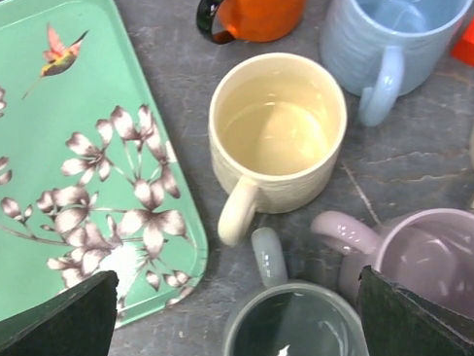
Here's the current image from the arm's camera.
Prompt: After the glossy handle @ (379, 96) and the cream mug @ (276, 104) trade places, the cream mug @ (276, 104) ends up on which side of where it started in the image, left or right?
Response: right

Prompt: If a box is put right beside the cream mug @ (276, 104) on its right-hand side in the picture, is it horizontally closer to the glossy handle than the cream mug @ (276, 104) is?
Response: yes

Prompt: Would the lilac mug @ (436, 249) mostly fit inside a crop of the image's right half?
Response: yes

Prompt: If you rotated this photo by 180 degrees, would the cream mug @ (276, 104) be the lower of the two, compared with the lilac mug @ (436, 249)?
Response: yes

